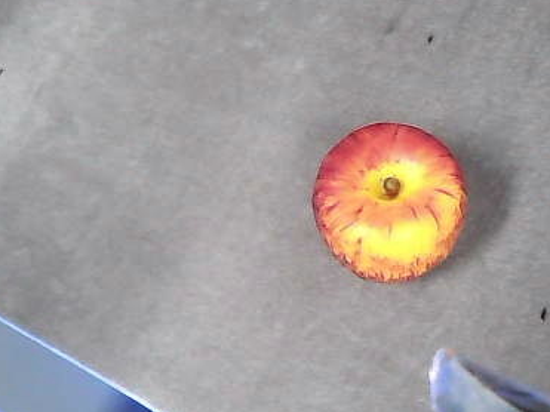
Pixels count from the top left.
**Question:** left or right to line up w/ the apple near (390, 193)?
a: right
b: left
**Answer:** a

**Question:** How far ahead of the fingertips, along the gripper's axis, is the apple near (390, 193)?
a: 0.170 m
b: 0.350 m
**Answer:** a

